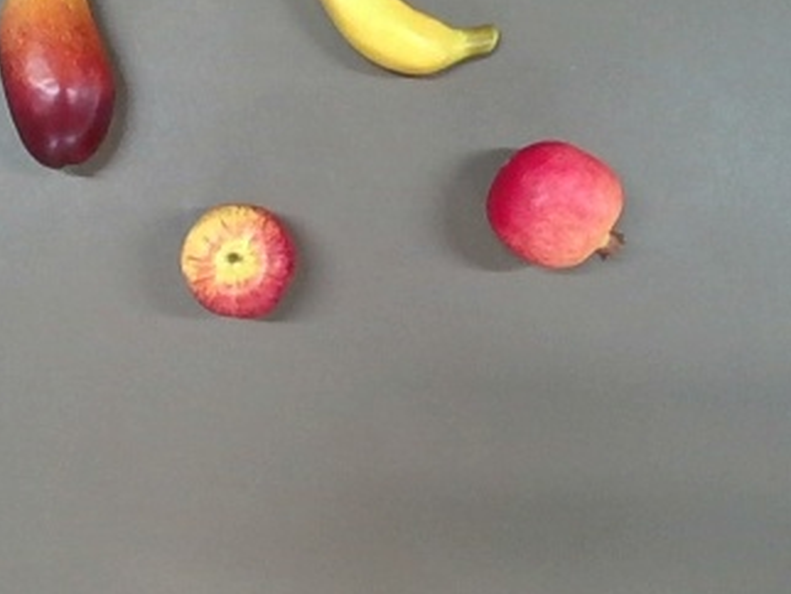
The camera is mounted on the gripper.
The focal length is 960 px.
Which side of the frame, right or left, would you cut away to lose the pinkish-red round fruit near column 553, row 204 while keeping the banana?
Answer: right
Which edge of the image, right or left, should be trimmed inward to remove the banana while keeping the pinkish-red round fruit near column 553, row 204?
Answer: left
